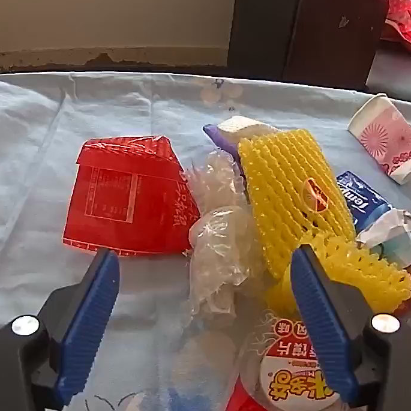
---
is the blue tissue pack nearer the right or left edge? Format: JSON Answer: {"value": "right"}
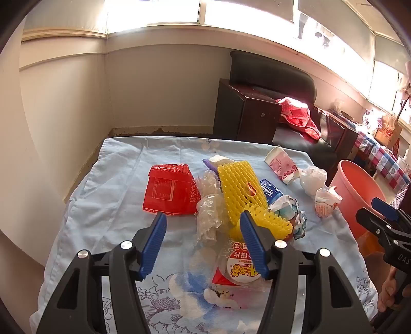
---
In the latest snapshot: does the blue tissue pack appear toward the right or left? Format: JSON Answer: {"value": "right"}
